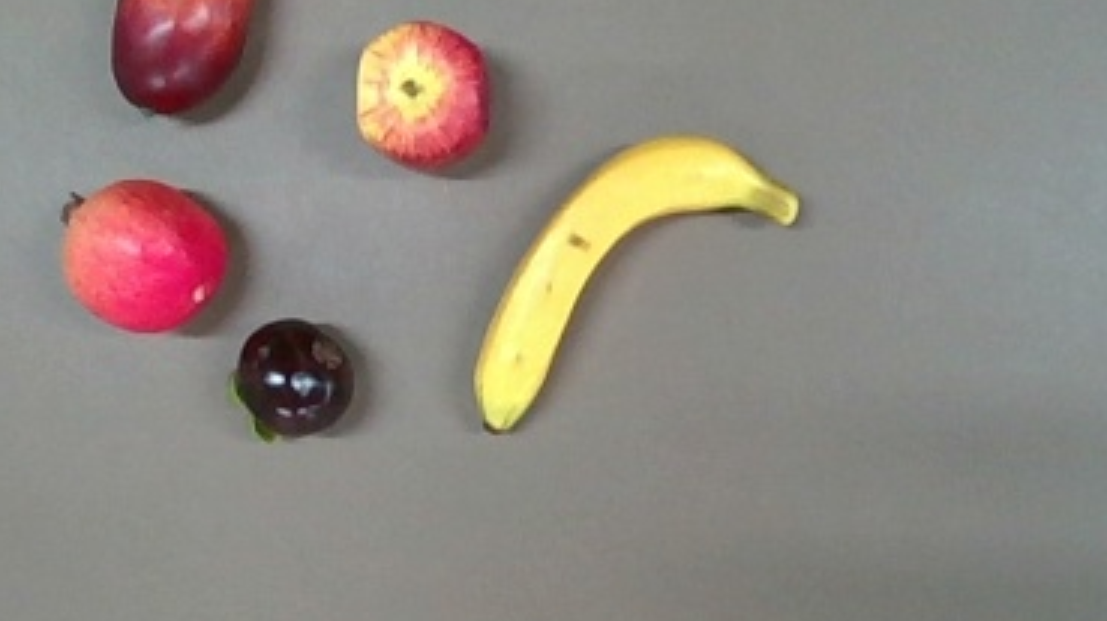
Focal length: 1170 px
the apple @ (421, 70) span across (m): 0.061
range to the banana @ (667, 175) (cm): 57.0
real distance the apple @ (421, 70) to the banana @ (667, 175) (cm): 13.0
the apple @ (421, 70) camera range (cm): 55.0
